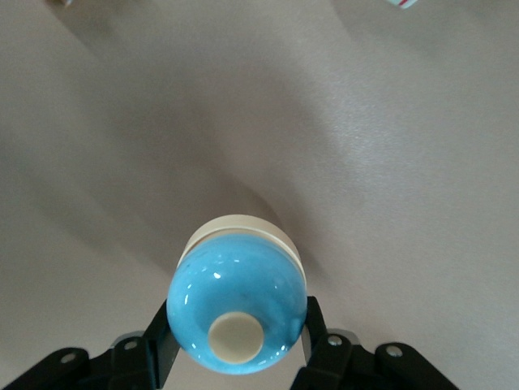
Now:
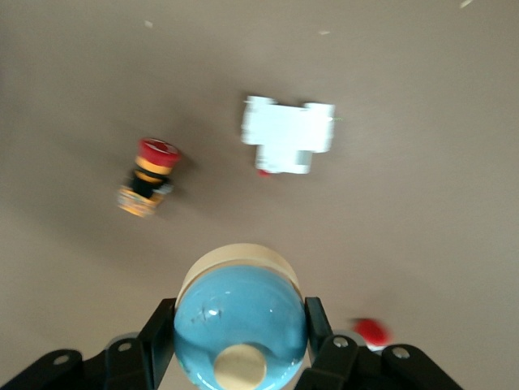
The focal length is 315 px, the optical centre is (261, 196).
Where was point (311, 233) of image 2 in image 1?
[371, 159]
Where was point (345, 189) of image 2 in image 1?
[474, 83]
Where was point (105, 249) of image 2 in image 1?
out of view
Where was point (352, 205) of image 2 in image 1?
[473, 122]
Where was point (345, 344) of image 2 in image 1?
on the gripper
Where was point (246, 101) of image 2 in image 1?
out of view
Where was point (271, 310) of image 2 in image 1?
moved
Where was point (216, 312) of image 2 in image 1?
moved
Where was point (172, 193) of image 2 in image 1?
out of view
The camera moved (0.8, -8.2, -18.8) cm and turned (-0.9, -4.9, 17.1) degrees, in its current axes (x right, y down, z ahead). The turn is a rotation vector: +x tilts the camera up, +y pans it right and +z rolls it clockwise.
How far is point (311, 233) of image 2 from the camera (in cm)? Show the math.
Same point in image 1: (371, 159)
Lens distortion: small
With the camera's turn undone = (371, 159) rotated by (0.9, 4.9, -17.1) degrees = (385, 117)
Parallax in y = 117 - 233 = -116 px
Pixels from centre = 117 - 196 = -79 px
Depth = (focal length * move down - pixels from centre * move ahead) / parallax = (315 * (-8.2) - (-79) * (-18.8)) / (-116) = (-2583 - 1485.2) / (-116) = -4068.2 / (-116) = 35.1 cm
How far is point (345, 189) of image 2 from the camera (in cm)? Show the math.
Same point in image 1: (474, 83)
Lens distortion: small
With the camera's turn undone = (474, 83) rotated by (0.9, 4.9, -17.1) degrees = (470, 5)
Parallax in y = 5 - 189 = -184 px
Pixels from centre = 5 - 196 = -191 px
Depth = (focal length * move down - pixels from centre * move ahead) / parallax = (315 * (-8.2) - (-191) * (-18.8)) / (-184) = (-2583 - 3590.8) / (-184) = -6173.8 / (-184) = 33.6 cm
